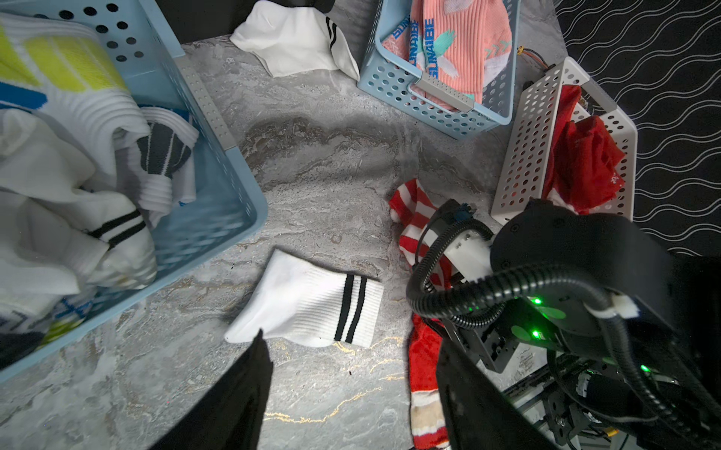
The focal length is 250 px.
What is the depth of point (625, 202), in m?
0.42
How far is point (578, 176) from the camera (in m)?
0.37
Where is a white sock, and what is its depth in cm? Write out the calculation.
Pixel: (311, 305)
Opposite edges: (252, 295), (375, 322)
Apparent size = sqrt((375 - 252)**2 + (322 - 295)**2) = 126 px
Actual size ~ 14.2 cm
Depth = focal length * actual size / apparent size = 250 * 14.2 / 126 = 28.2 cm
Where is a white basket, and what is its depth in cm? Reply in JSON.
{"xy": [527, 153], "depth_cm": 39.5}
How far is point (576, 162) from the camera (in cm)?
37.7
